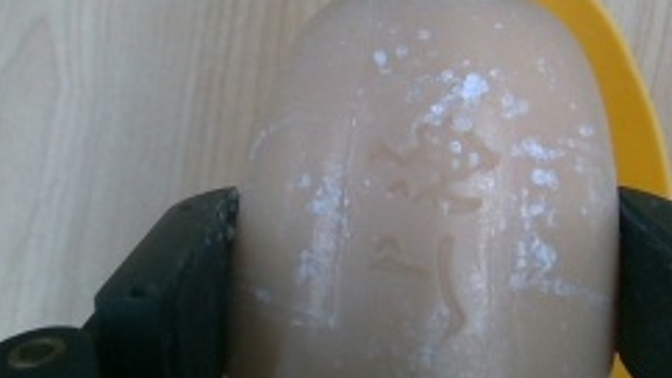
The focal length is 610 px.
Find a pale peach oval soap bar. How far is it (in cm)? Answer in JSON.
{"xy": [426, 245], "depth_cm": 7.2}
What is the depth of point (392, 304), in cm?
7.2
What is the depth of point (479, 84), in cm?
7.7
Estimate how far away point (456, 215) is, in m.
0.073
